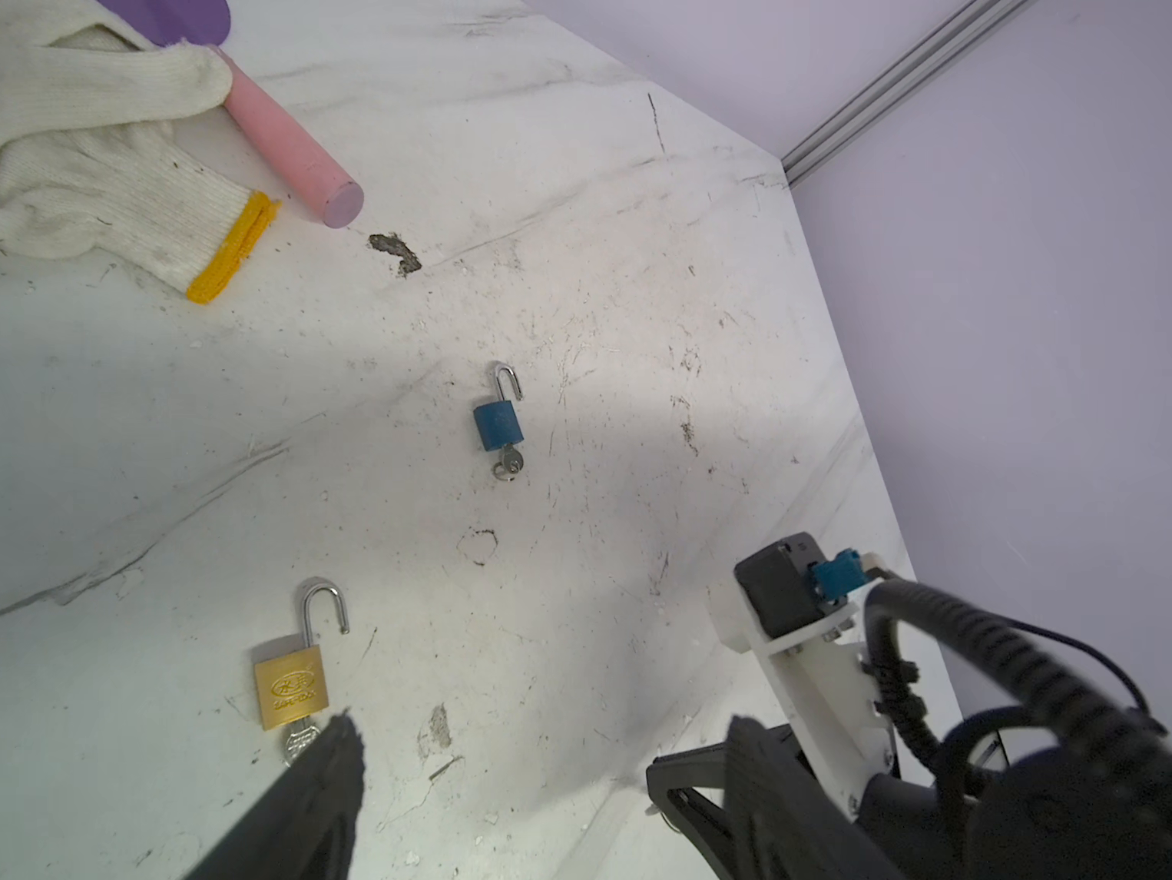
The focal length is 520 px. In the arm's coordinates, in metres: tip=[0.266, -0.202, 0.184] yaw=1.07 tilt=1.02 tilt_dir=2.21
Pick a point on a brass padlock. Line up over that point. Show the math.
Brass padlock: at (293, 686)
Going straight down, the gripper lands at: (320, 727)
Offset right in the image ≈ -0.016 m
Offset up in the image ≈ 0.014 m
Image right, in the arm's axes = (cos(yaw), sin(yaw)) = (cos(1.07), sin(1.07)) = (0.480, 0.877)
Image up, in the arm's axes = (-sin(yaw), cos(yaw)) = (-0.877, 0.480)
Move = offset right × image right + offset up × image up = -0.016 × (0.480, 0.877) + 0.014 × (-0.877, 0.480) = (-0.020, -0.007) m
Target = tip + move = (0.266, -0.202) + (-0.020, -0.007) = (0.246, -0.209) m
Length of the move = √((-0.020)² + (-0.007)²) = 0.021 m
Lined up already (within 0.02 m)? 0.021 ≥ 0.02, so no
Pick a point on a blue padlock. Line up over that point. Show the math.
Blue padlock: at (496, 423)
Going straight down, the gripper lands at: (320, 727)
Offset right in the image ≈ 0.068 m
Offset up in the image ≈ 0.148 m
Image right, in the arm's axes = (cos(yaw), sin(yaw)) = (cos(1.07), sin(1.07)) = (0.480, 0.877)
Image up, in the arm's axes = (-sin(yaw), cos(yaw)) = (-0.877, 0.480)
Move = offset right × image right + offset up × image up = 0.068 × (0.480, 0.877) + 0.148 × (-0.877, 0.480) = (-0.097, 0.131) m
Target = tip + move = (0.266, -0.202) + (-0.097, 0.131) = (0.169, -0.071) m
Length of the move = √((-0.097)² + 0.131²) = 0.163 m
Lined up already (within 0.02 m)? 0.163 ≥ 0.02, so no
